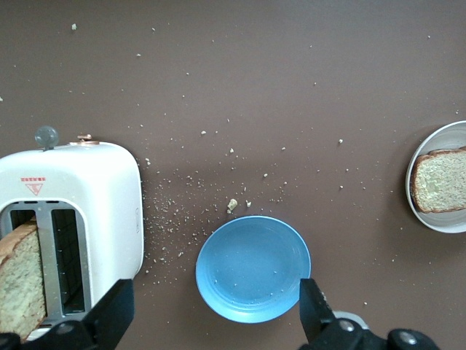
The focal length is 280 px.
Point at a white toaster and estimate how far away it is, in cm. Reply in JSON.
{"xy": [73, 196], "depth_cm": 29.6}
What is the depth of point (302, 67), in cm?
45.1
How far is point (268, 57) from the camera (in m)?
0.444
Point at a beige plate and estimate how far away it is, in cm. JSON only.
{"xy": [445, 221], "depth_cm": 50.3}
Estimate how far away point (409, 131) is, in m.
0.485
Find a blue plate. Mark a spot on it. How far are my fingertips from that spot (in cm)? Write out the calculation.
Where the fingertips would meet: at (217, 284), depth ≈ 16.4 cm
Blue plate: at (253, 265), depth ≈ 49.7 cm
Forward = object depth − fingertip depth = 49.7 − 16.4 = 33.3 cm
Right of the fingertips ≈ 4.1 cm
Down from the fingertips ≈ 9.2 cm
Distance = √(forward² + right² + down²) = √(33.3² + 4.1² + 9.2²) = 34.8 cm
